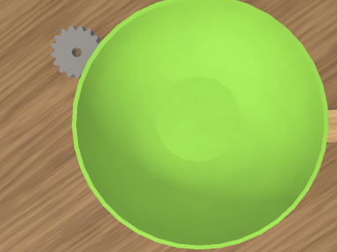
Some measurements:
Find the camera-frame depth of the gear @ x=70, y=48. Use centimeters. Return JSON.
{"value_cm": 32.6}
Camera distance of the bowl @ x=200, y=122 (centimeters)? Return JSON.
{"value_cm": 33.3}
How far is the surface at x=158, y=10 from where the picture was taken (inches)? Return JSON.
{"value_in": 10.8}
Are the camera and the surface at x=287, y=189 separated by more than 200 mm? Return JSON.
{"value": true}
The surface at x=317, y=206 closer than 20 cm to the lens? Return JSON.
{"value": false}
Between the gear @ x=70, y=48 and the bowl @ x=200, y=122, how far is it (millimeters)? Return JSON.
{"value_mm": 121}
